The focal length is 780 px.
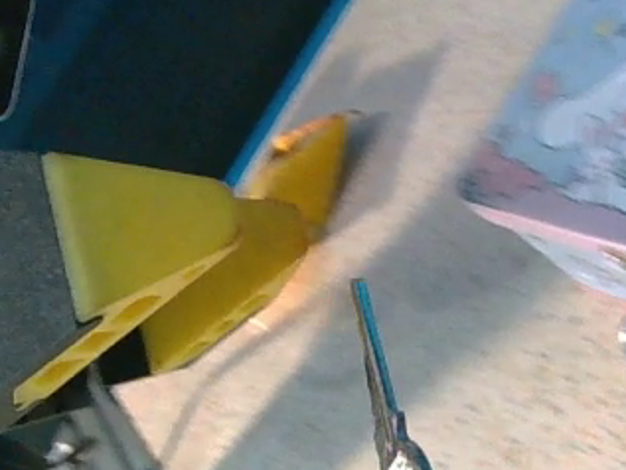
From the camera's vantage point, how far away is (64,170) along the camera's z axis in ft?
0.526

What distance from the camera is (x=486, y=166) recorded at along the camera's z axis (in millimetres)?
270

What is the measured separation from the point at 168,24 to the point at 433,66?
0.326 meters

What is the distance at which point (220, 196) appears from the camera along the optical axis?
174mm

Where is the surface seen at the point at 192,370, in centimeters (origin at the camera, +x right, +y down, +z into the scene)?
(-8.7, 10.0, 58.0)

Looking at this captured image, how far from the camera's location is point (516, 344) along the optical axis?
1.048ft

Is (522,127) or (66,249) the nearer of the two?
(66,249)

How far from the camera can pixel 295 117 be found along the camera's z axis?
69.0 cm

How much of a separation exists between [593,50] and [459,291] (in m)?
0.149

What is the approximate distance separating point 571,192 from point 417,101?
0.979 feet

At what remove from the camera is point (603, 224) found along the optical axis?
0.683 feet

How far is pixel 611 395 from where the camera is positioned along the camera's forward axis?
0.874 ft

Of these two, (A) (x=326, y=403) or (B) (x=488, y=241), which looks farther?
(A) (x=326, y=403)

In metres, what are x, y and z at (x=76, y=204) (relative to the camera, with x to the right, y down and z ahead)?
(-0.046, -0.006, 0.159)

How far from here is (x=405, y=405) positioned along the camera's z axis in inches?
14.08

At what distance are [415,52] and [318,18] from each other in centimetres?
27.7

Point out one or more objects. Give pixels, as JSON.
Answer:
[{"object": "key", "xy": [384, 399]}]

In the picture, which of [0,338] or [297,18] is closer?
[0,338]
